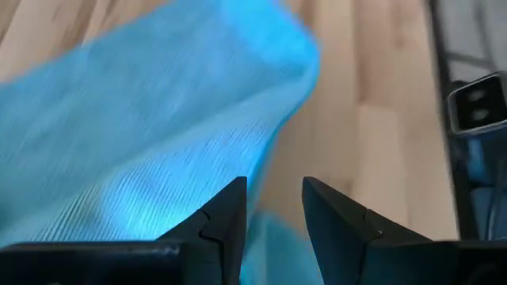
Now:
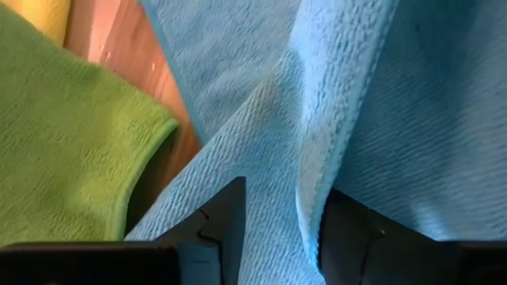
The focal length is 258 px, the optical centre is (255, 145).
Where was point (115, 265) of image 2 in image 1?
on the gripper
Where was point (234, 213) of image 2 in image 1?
on the gripper
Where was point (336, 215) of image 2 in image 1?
on the gripper
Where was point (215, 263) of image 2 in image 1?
on the gripper
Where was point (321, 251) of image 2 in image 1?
on the gripper
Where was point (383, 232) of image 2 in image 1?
on the gripper
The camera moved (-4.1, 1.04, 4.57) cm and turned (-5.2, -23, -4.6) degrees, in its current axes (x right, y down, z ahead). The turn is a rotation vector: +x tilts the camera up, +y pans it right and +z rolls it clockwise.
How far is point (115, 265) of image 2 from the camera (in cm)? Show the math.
In image 1: it moves with the camera, so can't triangulate
Estimated depth: about 3.5 cm
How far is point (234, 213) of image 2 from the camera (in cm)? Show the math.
In image 1: it moves with the camera, so can't triangulate
Estimated depth: about 7.3 cm
